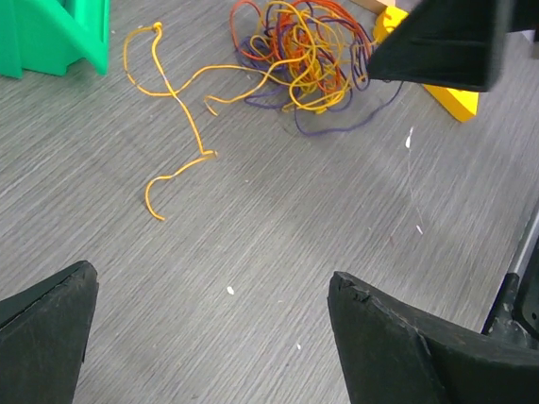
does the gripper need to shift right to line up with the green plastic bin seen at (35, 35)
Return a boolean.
false
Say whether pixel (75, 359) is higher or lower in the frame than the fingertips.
lower
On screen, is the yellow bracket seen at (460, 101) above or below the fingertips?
above
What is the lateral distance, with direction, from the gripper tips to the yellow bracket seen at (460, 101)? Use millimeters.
right by 239 mm
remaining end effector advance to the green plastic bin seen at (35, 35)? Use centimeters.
approx. 14.8 cm
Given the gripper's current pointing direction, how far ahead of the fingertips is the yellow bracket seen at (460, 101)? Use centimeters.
approx. 26.6 cm
